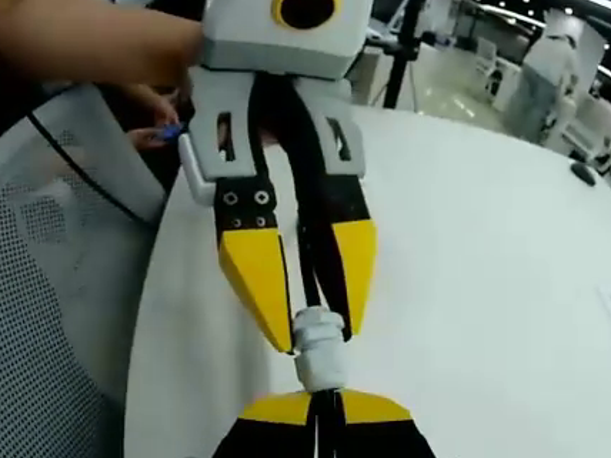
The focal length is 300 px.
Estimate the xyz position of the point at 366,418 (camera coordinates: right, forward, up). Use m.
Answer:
(0.018, 0.076, -0.057)

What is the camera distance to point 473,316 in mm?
248

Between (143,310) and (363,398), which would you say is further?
(143,310)

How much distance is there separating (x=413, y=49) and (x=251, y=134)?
2.036 feet

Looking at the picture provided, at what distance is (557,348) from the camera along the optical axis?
22.4 cm

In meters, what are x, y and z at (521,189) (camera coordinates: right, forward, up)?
(0.388, 0.439, 0.077)

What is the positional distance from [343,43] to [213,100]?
0.217 feet

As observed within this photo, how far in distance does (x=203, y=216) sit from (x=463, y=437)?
0.310m

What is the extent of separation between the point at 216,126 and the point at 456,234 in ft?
0.988

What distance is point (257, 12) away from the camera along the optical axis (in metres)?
0.103

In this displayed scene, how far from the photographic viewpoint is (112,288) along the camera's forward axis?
20.8 centimetres

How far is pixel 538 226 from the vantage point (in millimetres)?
371

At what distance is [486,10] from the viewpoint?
3.064m

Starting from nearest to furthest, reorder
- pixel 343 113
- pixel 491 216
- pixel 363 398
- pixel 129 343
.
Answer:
pixel 363 398 < pixel 343 113 < pixel 129 343 < pixel 491 216

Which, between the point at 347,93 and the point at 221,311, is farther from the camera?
the point at 221,311

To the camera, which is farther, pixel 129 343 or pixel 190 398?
pixel 129 343

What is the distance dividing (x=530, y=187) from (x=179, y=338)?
60.2 centimetres

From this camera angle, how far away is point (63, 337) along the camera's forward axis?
14.7 cm

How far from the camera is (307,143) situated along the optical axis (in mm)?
141

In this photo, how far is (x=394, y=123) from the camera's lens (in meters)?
0.515

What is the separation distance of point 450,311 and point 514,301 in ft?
0.310

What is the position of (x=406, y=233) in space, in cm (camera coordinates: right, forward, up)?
(10.9, 31.4, -0.4)

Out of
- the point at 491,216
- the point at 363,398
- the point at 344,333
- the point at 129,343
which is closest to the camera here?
the point at 363,398
